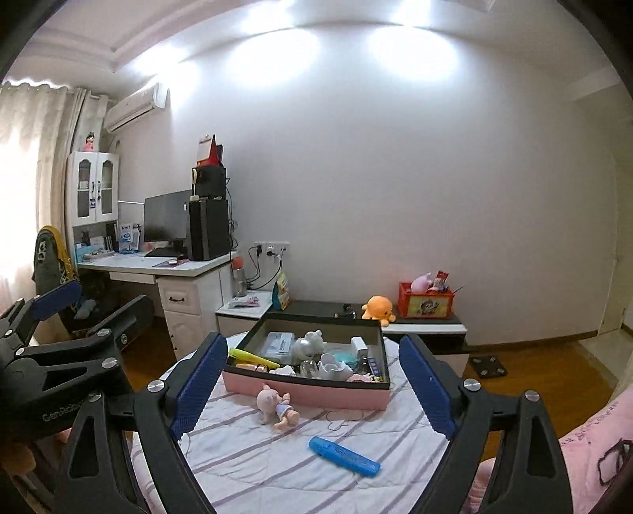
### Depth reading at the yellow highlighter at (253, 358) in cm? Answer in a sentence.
The yellow highlighter at (253, 358) is at a depth of 41 cm.

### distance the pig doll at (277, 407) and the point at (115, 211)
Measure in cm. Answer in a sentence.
The pig doll at (277, 407) and the point at (115, 211) are 255 cm apart.

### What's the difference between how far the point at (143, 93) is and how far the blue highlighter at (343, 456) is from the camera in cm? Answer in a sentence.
The camera's distance to the point at (143, 93) is greater than its distance to the blue highlighter at (343, 456) by 110 cm.

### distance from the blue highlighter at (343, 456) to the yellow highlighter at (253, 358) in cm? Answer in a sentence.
Taking depth into account, the blue highlighter at (343, 456) and the yellow highlighter at (253, 358) are 23 cm apart.

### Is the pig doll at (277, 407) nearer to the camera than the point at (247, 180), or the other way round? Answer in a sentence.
Between the point at (247, 180) and the pig doll at (277, 407), the lens is nearest to the pig doll at (277, 407).

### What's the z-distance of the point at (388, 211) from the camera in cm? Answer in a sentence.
From the viewpoint of this photo, the point at (388, 211) is 144 cm away.

